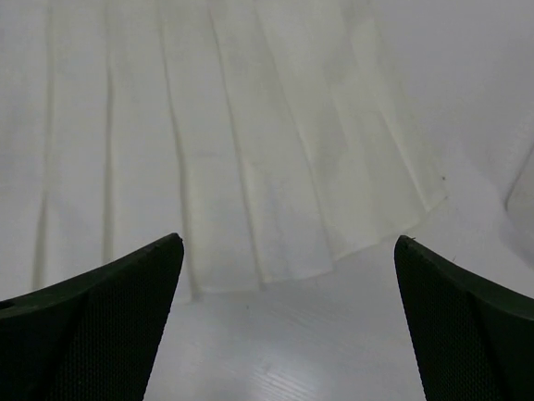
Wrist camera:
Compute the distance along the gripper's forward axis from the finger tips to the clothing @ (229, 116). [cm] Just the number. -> 18.4
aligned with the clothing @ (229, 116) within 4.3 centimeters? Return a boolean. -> false
